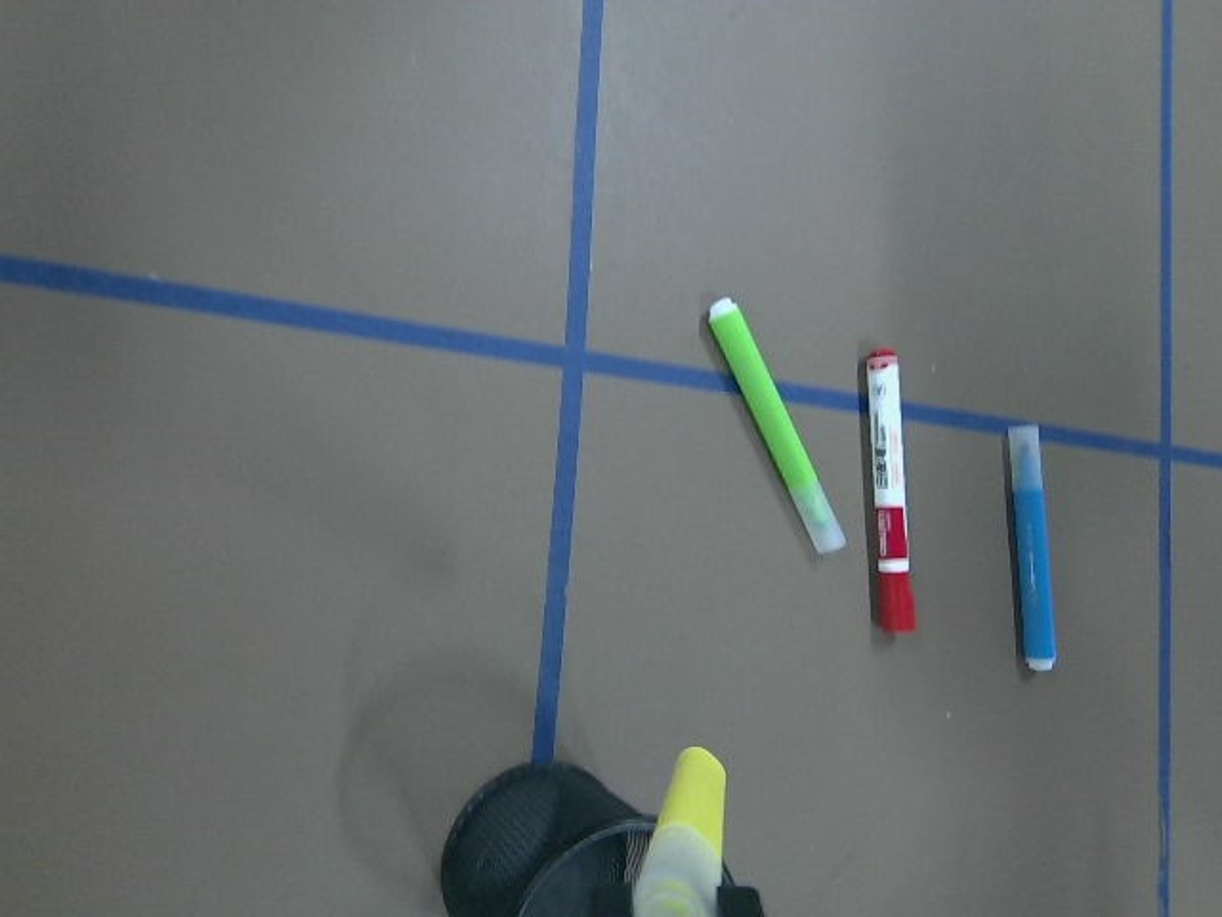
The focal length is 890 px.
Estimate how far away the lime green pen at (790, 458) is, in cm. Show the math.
Real size ≈ 13.5 cm
Edges: (718, 303), (833, 550)
Size in pixels = sqrt((833 - 718)^2 + (550 - 303)^2) = 272 px
Depth = focal length * real size / size in pixels = 890 * 13.5 / 272 = 44.2 cm
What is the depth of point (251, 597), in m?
0.347
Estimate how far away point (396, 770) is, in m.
0.363
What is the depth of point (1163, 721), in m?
0.536
